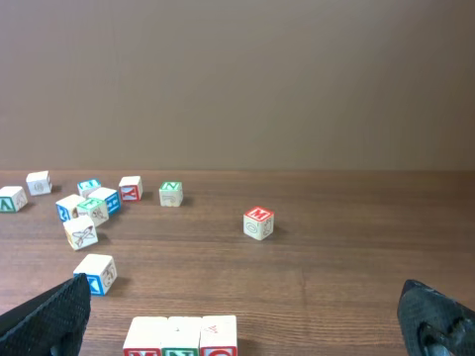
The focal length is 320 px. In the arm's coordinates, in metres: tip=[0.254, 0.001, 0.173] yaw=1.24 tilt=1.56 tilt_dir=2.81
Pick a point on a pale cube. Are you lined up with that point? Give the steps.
Pale cube: pixel (96, 266)
Going straight down, the gripper lands: below the picture
Offset right in the picture ≈ -0.157 m
Offset up in the picture ≈ 0.192 m
Picture right, in the arm's axes = (cos(yaw), sin(yaw)) = (cos(1.24), sin(1.24)) = (0.325, 0.946)
Picture up, in the arm's axes = (-sin(yaw), cos(yaw)) = (-0.946, 0.325)
Move = offset right × picture right + offset up × picture up = -0.157 × (0.325, 0.946) + 0.192 × (-0.946, 0.325) = (-0.233, -0.086) m
New position = tip + move = (0.254, 0.001) + (-0.233, -0.086) = (0.021, -0.085) m
Length of the move = √((-0.233)² + (-0.086)²) = 0.248 m
Lined up (within 0.02 m)? 0.248 ≥ 0.02, so no
